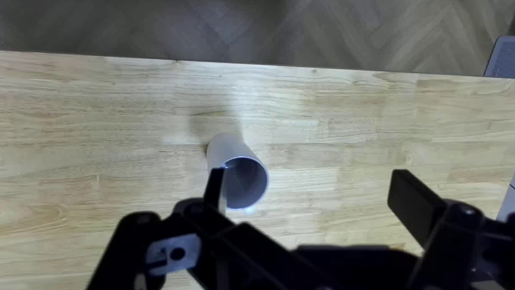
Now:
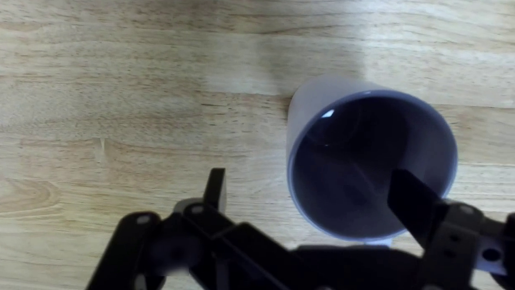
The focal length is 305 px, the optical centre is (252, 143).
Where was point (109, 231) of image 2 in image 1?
[101, 230]
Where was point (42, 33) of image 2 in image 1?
[61, 119]
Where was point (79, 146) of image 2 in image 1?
[82, 181]
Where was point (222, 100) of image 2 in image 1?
[170, 148]
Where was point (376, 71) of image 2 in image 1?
[247, 130]
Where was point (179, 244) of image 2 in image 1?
on the gripper
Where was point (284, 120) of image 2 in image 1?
[205, 156]
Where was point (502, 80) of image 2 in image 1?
[303, 131]
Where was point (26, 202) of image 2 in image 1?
[41, 219]
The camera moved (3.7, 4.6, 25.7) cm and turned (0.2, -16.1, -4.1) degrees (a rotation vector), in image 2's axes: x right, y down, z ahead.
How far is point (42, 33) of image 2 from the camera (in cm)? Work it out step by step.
In image 1: (61, 119)
Lens distortion: small
Without the rotation = (61, 119) rotated by (-0.2, 16.1, 4.1) degrees = (167, 114)
Shift in x = 167 − 42 = 125 px
Pixels from centre = 167 − 252 = -85 px
Depth = (focal length × move right − pixels from centre × move ahead) ÷ shift = (305 × 3.7 − (-85) × 25.7) ÷ 125 = (1128.5 − (-2184.5)) ÷ 125 = 3313 ÷ 125 = 26.5 cm
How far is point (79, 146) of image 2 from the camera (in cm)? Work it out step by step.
In image 1: (82, 181)
Lens distortion: small
Without the rotation = (82, 181) rotated by (-0.2, 16.1, 4.1) degrees = (179, 170)
Shift in x = 179 − 79 = 100 px
Pixels from centre = 179 − 252 = -73 px
Depth = (focal length × move right − pixels from centre × move ahead) ÷ shift = (305 × 3.7 − (-73) × 25.7) ÷ 100 = (1128.5 − (-1876.1)) ÷ 100 = 3004.6 ÷ 100 = 30.0 cm
